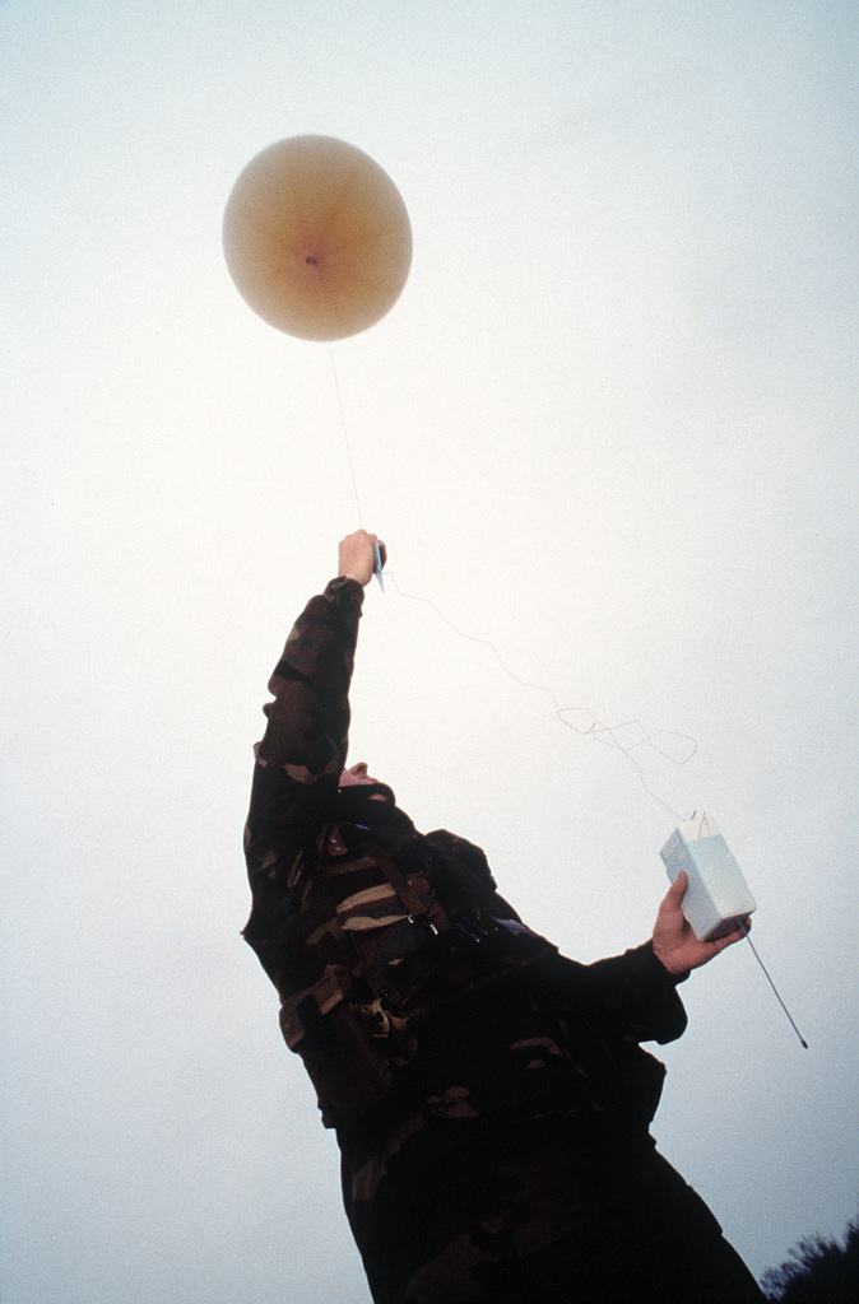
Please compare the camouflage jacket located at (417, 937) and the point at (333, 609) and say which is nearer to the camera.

the camouflage jacket located at (417, 937)

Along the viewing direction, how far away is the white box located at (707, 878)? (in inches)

roughly 33.9 in

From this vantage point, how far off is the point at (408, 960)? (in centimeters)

roughly 88.5 cm

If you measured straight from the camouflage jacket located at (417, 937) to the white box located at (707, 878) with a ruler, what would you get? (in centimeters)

roughly 39.5 cm

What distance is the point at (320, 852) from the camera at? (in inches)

roughly 39.9 in

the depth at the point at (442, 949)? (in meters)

roughly 0.893 m

